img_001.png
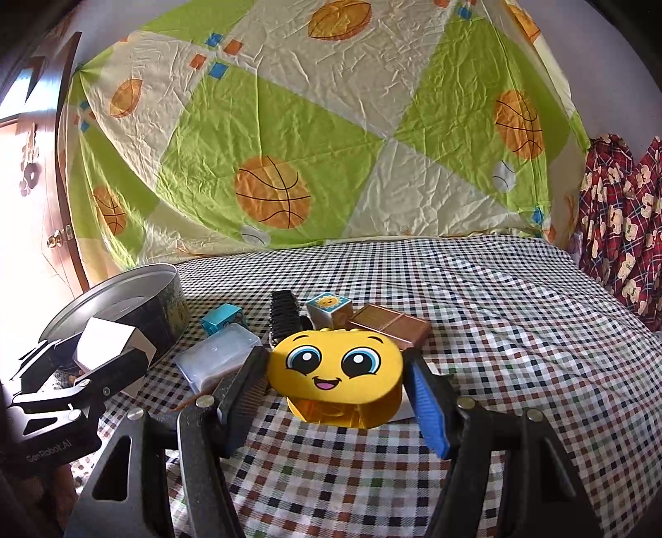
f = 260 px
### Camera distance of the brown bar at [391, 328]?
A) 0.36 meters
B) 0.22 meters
B) 0.22 meters

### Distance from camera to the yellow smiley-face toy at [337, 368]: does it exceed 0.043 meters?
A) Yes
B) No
A) Yes

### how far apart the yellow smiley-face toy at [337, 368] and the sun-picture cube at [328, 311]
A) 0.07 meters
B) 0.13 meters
B) 0.13 meters

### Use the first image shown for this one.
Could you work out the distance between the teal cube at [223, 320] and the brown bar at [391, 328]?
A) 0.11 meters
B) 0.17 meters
B) 0.17 meters

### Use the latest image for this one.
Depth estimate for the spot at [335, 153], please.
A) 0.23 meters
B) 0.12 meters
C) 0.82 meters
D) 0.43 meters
D) 0.43 meters

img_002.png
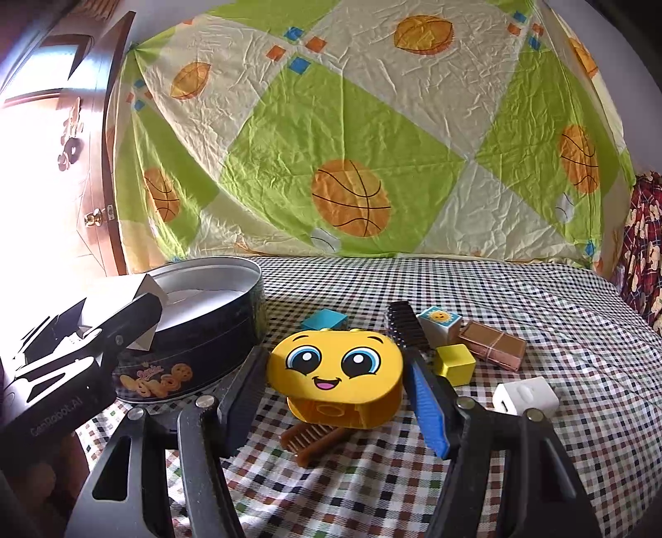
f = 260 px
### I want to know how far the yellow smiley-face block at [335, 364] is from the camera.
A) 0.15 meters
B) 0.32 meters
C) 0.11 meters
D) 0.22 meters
C) 0.11 meters

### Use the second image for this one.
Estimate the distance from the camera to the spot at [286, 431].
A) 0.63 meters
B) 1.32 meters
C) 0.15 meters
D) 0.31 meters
C) 0.15 meters

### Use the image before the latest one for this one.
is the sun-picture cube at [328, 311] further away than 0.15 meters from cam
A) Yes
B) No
A) Yes

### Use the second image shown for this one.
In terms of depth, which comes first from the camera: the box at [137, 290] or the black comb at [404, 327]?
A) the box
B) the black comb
A) the box

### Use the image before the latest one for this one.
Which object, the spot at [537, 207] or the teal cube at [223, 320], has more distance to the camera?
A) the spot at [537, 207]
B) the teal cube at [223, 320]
A) the spot at [537, 207]

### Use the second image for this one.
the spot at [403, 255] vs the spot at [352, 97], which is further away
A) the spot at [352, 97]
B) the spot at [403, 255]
B) the spot at [403, 255]

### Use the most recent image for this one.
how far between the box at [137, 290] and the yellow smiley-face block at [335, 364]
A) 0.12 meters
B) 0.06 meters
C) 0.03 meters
A) 0.12 meters

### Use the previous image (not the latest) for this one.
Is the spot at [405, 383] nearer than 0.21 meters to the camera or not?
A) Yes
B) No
A) Yes

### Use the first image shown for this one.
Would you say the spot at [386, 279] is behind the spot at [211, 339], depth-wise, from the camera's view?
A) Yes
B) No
A) Yes

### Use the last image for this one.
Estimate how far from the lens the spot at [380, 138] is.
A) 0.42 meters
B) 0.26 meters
A) 0.42 meters

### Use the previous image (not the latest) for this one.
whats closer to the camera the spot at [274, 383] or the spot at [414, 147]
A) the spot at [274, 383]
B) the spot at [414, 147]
A) the spot at [274, 383]

